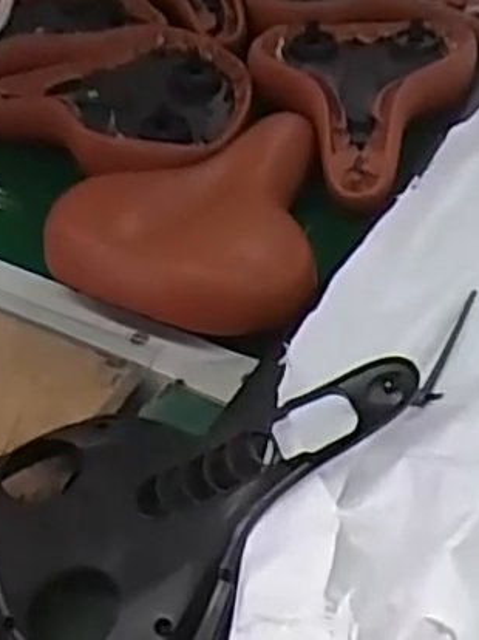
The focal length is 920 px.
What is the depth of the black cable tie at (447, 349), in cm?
55.9
